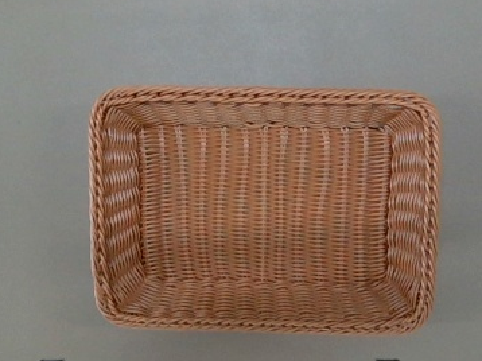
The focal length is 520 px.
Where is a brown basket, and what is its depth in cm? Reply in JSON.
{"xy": [255, 208], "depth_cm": 57.6}
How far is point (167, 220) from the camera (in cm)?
58.1
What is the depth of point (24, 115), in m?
0.573
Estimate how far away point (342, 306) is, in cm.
55.2
